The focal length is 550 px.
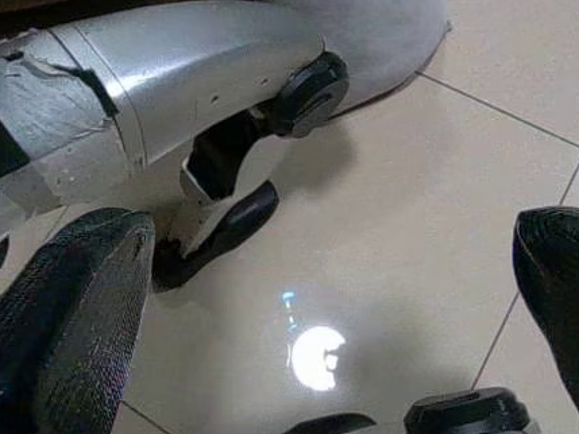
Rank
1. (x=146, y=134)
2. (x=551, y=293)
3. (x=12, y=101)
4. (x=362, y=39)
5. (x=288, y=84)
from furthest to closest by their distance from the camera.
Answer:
(x=362, y=39), (x=288, y=84), (x=146, y=134), (x=12, y=101), (x=551, y=293)

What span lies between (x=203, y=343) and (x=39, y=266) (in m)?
0.625

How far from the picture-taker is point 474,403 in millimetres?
335

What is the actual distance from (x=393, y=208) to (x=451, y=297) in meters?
0.127

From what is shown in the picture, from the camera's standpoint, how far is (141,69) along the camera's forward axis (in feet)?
0.921

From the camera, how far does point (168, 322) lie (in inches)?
27.10

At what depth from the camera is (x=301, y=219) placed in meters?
0.700

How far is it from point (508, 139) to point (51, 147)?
58.9 cm

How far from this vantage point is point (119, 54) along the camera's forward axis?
0.908 feet

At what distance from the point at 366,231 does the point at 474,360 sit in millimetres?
193

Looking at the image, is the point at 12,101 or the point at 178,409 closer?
the point at 12,101

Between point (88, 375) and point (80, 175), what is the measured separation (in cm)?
21.9

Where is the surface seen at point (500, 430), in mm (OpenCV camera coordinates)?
(120, 121, 320)

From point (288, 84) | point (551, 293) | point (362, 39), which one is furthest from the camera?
point (362, 39)

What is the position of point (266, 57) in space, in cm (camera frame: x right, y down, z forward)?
(-1.6, -10.8, 36.5)

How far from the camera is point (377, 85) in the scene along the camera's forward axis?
69.0 cm

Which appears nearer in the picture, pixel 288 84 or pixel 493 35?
pixel 288 84

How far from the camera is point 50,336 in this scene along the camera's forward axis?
0.066 m

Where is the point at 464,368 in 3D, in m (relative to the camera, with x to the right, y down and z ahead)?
(0.200, 0.173, 0.639)

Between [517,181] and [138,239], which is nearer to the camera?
[138,239]

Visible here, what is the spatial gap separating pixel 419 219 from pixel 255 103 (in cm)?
34.0

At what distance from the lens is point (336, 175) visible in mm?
707

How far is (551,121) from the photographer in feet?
2.266
